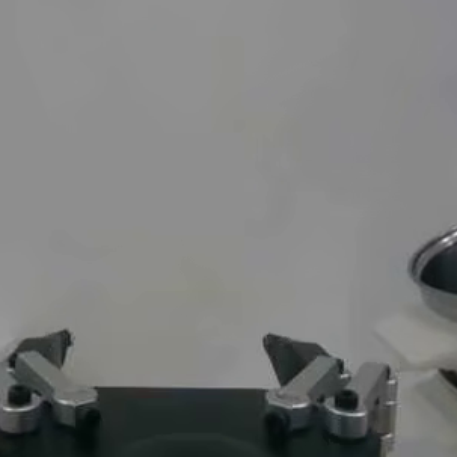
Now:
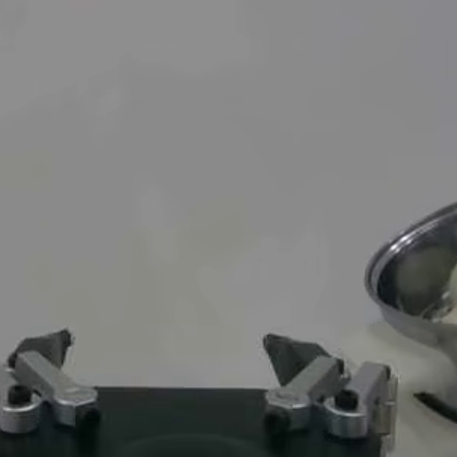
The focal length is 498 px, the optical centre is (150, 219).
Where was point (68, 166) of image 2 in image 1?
[130, 144]
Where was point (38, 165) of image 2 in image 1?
[101, 141]
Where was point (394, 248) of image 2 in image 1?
[445, 241]
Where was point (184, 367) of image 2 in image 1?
[225, 350]
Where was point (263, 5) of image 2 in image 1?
out of view
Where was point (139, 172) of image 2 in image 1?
[197, 155]
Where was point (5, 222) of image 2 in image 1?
[66, 193]
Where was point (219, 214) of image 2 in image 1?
[272, 203]
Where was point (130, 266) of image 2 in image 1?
[180, 245]
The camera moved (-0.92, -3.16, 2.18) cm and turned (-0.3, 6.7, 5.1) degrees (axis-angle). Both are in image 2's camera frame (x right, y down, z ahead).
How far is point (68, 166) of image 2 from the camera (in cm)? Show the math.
Match in image 1: (130, 144)
Lens distortion: small
With the camera's turn undone = (130, 144) rotated by (0.3, -6.7, -5.1) degrees = (64, 145)
Parallax in y = 145 - 166 = -21 px
Pixels from centre = 145 - 219 = -74 px
Depth = (focal length * move down - pixels from centre * move ahead) / parallax = (498 * (-3.16) - (-74) * 2.18) / (-21) = (-1573.68 - (-161.32)) / (-21) = -1412.36 / (-21) = 67.3 cm
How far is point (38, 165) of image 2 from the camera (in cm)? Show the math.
Match in image 1: (101, 141)
Lens distortion: small
With the camera's turn undone = (101, 141) rotated by (0.3, -6.7, -5.1) degrees = (34, 144)
Parallax in y = 144 - 165 = -21 px
Pixels from centre = 144 - 219 = -75 px
Depth = (focal length * move down - pixels from centre * move ahead) / parallax = (498 * (-3.16) - (-75) * 2.18) / (-21) = (-1573.68 - (-163.5)) / (-21) = -1410.18 / (-21) = 67.2 cm
